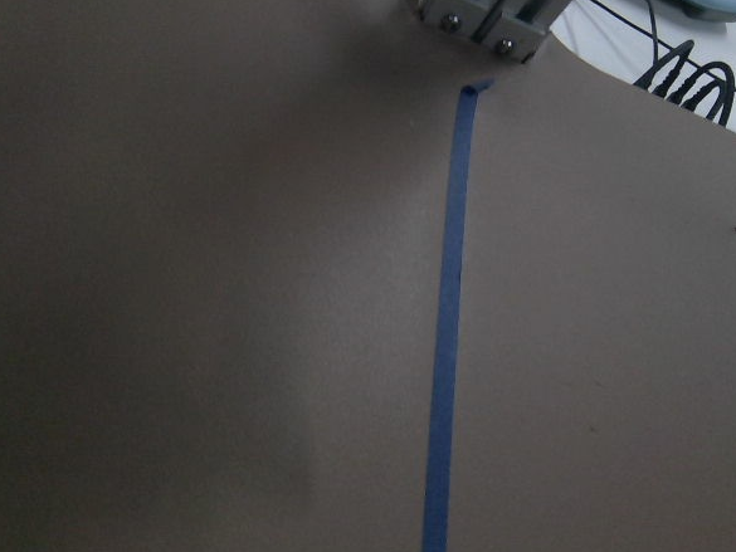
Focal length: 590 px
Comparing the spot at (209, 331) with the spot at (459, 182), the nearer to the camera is the spot at (209, 331).
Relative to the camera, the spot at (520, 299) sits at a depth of 266mm.
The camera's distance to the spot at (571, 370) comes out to 262mm.
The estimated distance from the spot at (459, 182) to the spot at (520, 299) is 62mm.
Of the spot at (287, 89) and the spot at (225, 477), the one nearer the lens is the spot at (225, 477).
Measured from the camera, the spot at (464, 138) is 290mm away.
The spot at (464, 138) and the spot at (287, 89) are 90mm apart.
